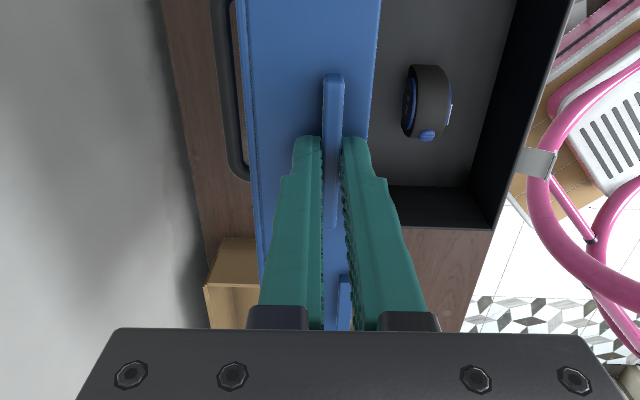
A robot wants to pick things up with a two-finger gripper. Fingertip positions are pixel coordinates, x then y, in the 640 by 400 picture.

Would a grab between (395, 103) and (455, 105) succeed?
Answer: Yes

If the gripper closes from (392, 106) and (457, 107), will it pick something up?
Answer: Yes

